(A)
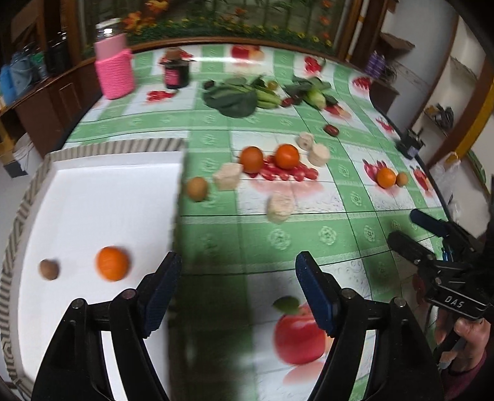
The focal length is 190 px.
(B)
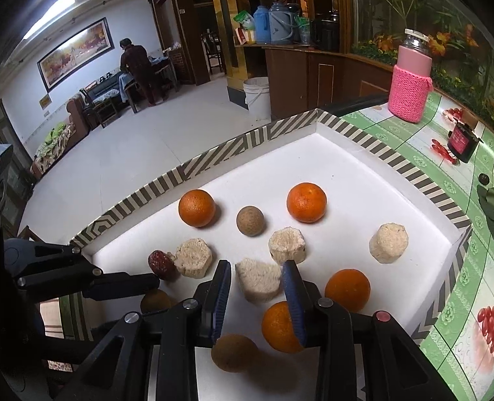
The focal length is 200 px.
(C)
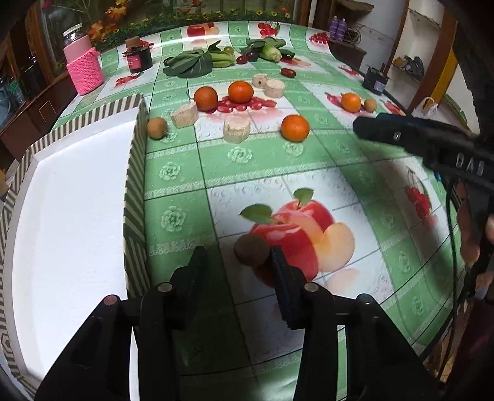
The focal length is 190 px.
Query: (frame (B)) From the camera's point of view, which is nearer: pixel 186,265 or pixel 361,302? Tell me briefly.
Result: Pixel 361,302, I think.
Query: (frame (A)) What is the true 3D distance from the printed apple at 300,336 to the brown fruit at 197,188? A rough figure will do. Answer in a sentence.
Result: I get 168 mm.
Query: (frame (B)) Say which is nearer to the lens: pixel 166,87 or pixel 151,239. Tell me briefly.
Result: Pixel 151,239.
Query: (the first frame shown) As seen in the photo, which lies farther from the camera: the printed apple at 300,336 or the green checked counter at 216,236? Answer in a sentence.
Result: The green checked counter is deeper.
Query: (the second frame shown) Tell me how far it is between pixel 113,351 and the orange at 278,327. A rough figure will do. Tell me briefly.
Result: About 81 mm, straight-line.
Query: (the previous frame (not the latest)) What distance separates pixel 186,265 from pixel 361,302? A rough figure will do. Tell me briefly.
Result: About 119 mm, straight-line.
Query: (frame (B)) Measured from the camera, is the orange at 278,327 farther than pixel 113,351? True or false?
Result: true
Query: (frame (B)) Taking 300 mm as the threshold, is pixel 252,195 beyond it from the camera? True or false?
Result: false
